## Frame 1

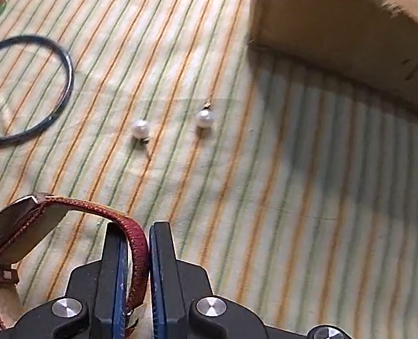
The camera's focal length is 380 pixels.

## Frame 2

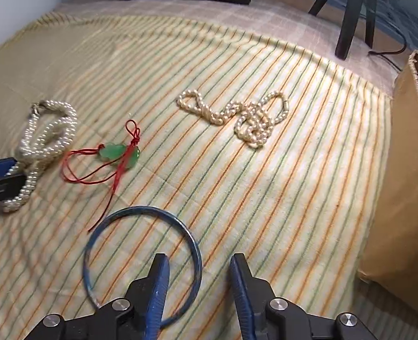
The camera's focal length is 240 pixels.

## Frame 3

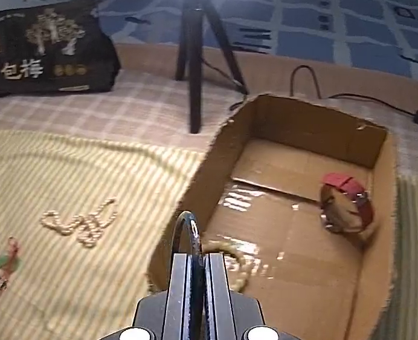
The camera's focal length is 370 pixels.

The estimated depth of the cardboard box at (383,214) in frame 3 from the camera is 0.315 meters.
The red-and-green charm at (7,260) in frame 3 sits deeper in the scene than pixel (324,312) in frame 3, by 0.045 meters.
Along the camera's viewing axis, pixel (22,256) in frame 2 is 0.118 meters out.
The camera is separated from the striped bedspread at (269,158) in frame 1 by 0.177 meters.
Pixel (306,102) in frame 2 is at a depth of 0.179 meters.
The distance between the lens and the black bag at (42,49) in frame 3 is 0.500 meters.
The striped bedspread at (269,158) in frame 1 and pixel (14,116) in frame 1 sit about 0.129 meters from each other.
